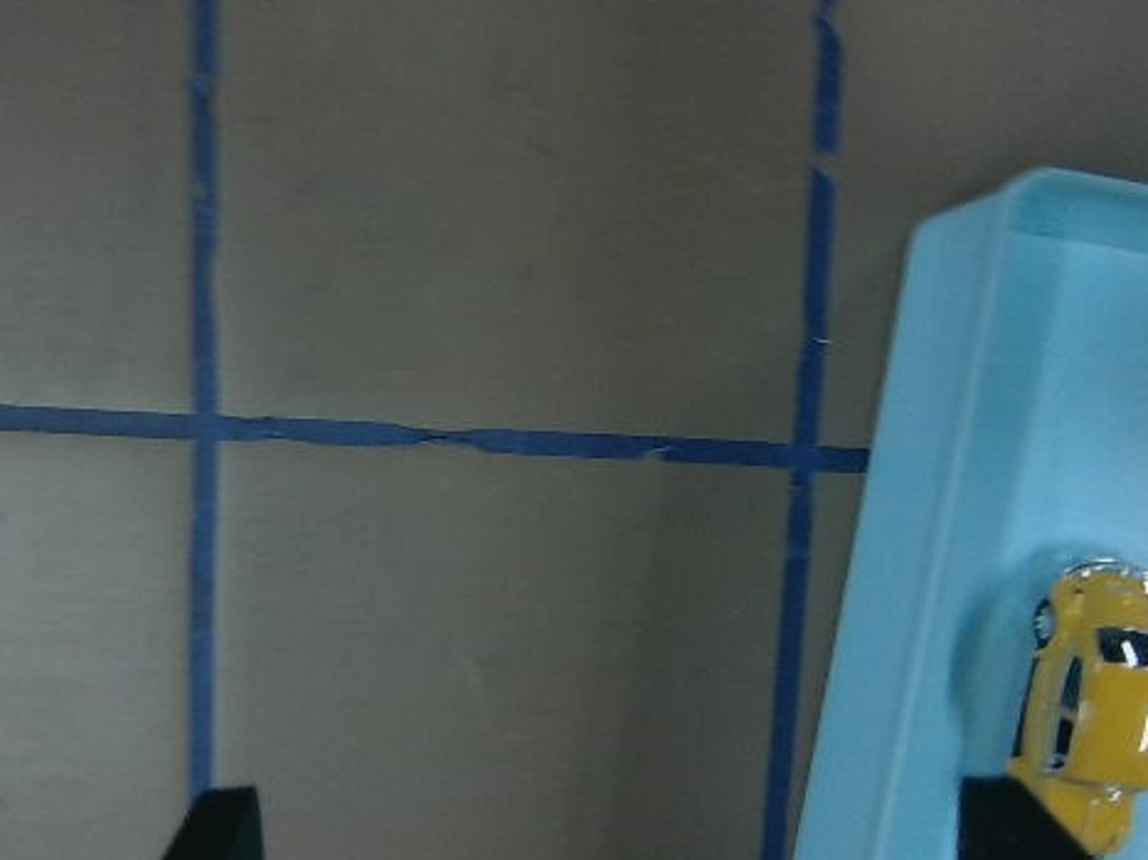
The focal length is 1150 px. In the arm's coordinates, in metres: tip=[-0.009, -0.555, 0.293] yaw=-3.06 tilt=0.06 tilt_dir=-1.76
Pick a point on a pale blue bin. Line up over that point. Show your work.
Pale blue bin: at (1095, 383)
Where the gripper would land: (539, 501)
Error right in the image ~ 0.219 m
Error up in the image ~ 0.042 m
Image right, in the arm's axes = (cos(yaw), sin(yaw)) = (cos(-3.06), sin(-3.06)) = (-0.997, -0.082)
Image up, in the arm's axes = (-sin(yaw), cos(yaw)) = (0.082, -0.997)
Move = error right * image right + error up * image up = 0.219 * (-0.997, -0.082) + 0.042 * (0.082, -0.997) = (-0.215, -0.060) m
New position = tip + move = (-0.009, -0.555) + (-0.215, -0.060) = (-0.224, -0.615) m
Distance to move = sqrt((-0.215)**2 + (-0.060)**2) = 0.223 m
Lined up already (within 0.02 m)? 0.223 >= 0.02, so no
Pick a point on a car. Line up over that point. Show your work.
Car: at (1095, 728)
Where the gripper would land: (539, 501)
Error right in the image ~ 0.206 m
Error up in the image ~ -0.086 m
Image right, in the arm's axes = (cos(yaw), sin(yaw)) = (cos(-3.06), sin(-3.06)) = (-0.997, -0.082)
Image up, in the arm's axes = (-sin(yaw), cos(yaw)) = (0.082, -0.997)
Move = error right * image right + error up * image up = 0.206 * (-0.997, -0.082) + (-0.086) * (0.082, -0.997) = (-0.212, 0.069) m
New position = tip + move = (-0.009, -0.555) + (-0.212, 0.069) = (-0.221, -0.486) m
Distance to move = sqrt((-0.212)**2 + 0.069**2) = 0.223 m
Lined up already (within 0.02 m)? 0.223 >= 0.02, so no
